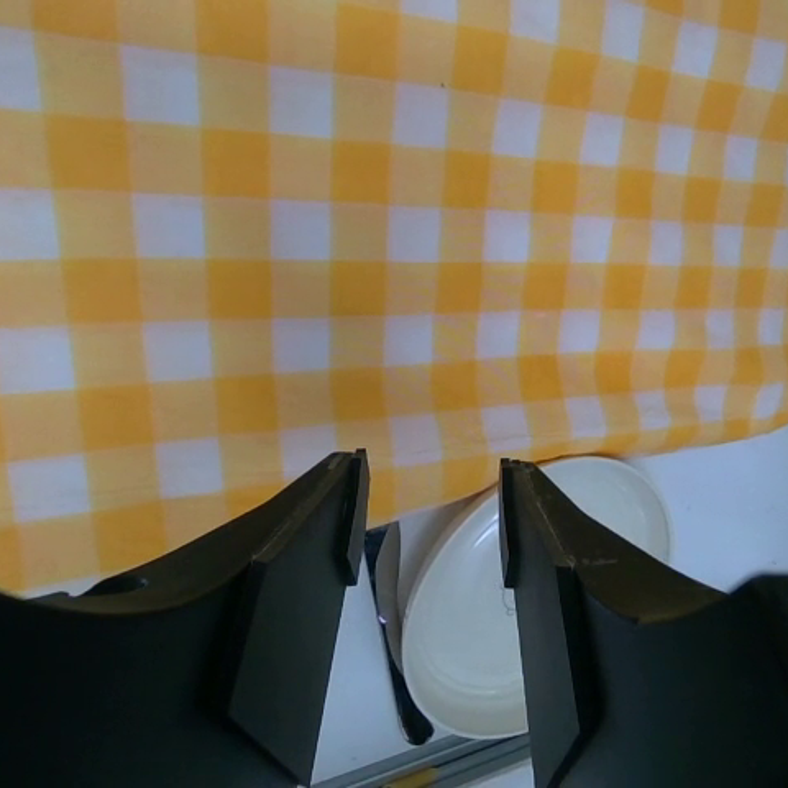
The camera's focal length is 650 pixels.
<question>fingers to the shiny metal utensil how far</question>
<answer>21.7 cm</answer>
